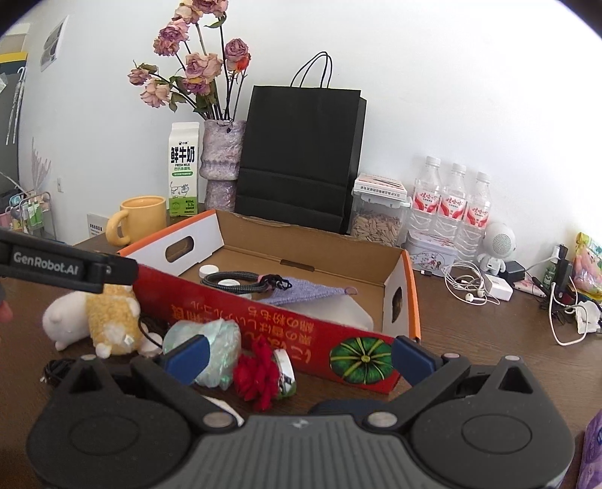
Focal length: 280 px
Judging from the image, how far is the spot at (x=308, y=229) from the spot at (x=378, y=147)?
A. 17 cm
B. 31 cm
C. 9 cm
B
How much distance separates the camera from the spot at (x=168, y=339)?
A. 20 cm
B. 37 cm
A
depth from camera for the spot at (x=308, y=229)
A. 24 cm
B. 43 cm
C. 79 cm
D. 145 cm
B
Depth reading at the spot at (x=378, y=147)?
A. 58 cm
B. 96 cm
A
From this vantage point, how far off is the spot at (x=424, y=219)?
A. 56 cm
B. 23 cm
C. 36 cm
A
